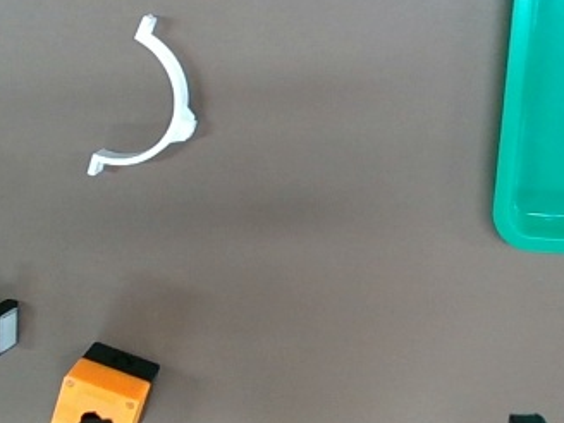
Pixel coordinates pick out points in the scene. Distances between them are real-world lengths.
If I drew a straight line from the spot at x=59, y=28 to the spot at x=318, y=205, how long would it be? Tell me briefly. roughly 27.8 cm
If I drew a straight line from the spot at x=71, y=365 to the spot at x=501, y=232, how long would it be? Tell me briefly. roughly 45.3 cm
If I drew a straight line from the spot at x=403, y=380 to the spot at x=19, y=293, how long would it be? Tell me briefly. roughly 39.1 cm
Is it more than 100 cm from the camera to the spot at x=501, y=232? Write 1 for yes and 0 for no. 0
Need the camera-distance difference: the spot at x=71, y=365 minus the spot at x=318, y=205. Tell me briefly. 10.0 cm more distance.
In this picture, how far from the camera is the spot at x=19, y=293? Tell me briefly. The spot at x=19, y=293 sits about 69.7 cm away.
